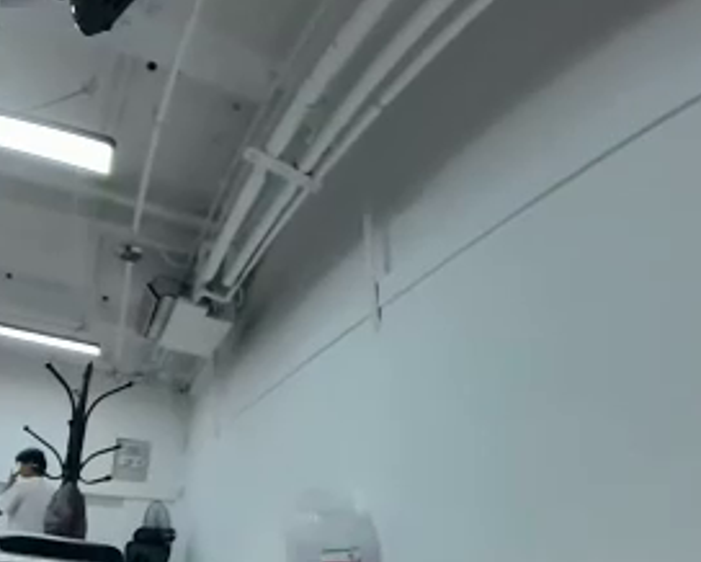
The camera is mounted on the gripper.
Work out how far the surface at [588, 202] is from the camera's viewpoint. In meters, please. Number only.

0.995

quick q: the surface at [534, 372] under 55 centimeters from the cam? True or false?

false

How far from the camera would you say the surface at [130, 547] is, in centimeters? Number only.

281.5

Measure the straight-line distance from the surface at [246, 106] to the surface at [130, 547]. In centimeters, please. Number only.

376.9

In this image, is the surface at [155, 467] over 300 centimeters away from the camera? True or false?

true

